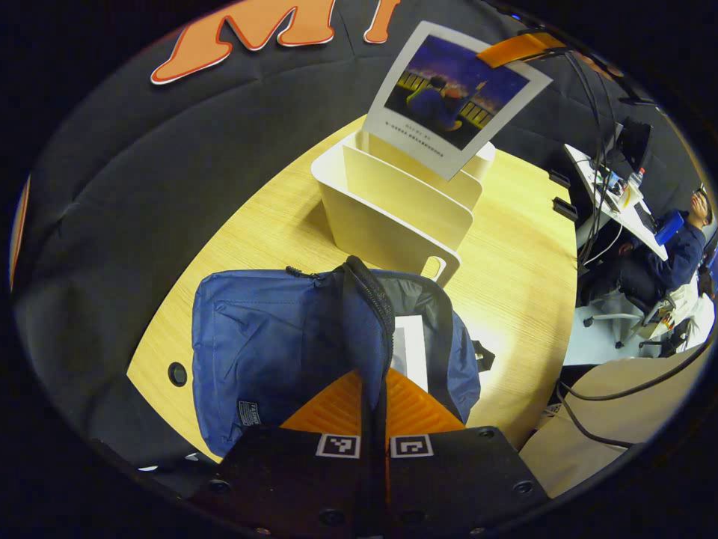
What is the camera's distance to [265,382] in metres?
0.274

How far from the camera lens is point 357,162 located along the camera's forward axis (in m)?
0.345

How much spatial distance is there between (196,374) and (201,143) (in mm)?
423

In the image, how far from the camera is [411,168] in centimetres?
40.4

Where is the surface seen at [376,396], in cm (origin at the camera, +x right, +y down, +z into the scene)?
(0.8, 6.9, 10.0)

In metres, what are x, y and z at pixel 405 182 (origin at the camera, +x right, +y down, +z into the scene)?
(0.069, -0.149, 0.334)

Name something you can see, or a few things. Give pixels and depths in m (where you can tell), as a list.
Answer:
- white bookshelf [389,209]
- blue schoolbag [277,337]: 0.305 m
- person [670,261]
- white book [410,347]
- black cable [575,419]
- desk [632,221]

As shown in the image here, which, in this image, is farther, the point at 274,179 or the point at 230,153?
the point at 274,179

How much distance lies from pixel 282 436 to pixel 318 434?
13 mm

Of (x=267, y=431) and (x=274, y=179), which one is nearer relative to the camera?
(x=267, y=431)

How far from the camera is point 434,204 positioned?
342 mm

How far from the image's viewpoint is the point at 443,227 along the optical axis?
37.2 centimetres

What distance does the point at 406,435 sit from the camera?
0.069 meters

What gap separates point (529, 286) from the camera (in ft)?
1.279

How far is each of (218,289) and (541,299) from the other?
0.579m

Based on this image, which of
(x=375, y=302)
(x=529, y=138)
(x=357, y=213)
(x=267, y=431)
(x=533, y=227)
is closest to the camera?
(x=267, y=431)

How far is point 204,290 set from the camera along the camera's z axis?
311 millimetres

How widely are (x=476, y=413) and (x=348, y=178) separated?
500 millimetres
